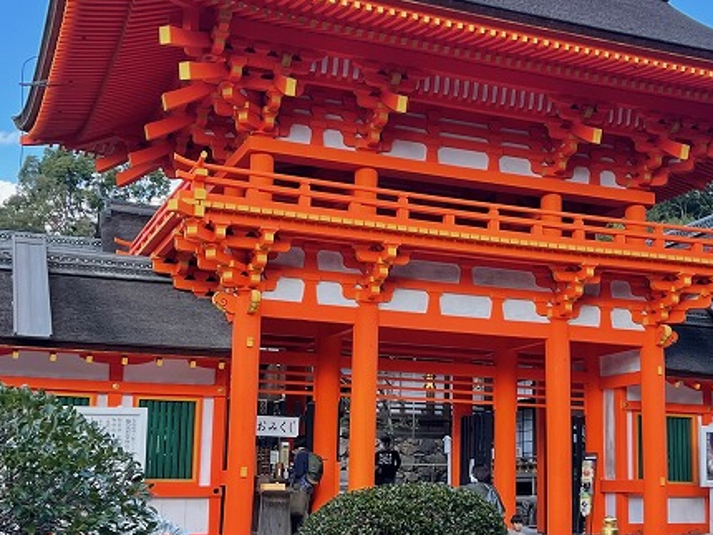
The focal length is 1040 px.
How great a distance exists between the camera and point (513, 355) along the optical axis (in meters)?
17.5

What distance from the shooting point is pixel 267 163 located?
15.2 meters

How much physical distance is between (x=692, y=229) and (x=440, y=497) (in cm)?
904

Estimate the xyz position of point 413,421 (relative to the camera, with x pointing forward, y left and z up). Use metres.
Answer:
(29.64, -1.64, -4.41)

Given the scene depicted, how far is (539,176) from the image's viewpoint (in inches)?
662

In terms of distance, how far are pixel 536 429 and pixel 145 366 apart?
8826mm

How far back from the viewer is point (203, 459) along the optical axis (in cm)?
1532

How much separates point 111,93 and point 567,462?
9.20 metres

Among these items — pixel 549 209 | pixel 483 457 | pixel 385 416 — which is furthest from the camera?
pixel 385 416

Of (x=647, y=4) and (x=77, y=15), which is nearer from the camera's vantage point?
(x=77, y=15)

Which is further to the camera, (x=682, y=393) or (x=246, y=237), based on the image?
(x=682, y=393)

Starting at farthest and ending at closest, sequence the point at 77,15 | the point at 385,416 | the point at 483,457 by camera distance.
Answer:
the point at 385,416, the point at 483,457, the point at 77,15

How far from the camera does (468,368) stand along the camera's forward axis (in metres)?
17.5

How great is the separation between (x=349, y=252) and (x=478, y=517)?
6.81 m

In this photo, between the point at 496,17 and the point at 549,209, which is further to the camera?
the point at 549,209

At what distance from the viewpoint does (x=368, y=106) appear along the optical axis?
1533 centimetres

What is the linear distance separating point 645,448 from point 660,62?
620cm

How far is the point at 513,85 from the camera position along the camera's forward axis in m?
15.6

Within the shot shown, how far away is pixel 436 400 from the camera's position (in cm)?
1708

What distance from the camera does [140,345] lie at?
48.2 feet

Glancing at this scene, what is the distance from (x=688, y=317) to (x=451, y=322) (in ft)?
21.7

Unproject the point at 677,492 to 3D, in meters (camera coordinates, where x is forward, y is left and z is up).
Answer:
(17.59, -5.54, -3.90)

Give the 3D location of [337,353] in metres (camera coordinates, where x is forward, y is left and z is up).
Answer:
(16.78, 0.30, -1.39)
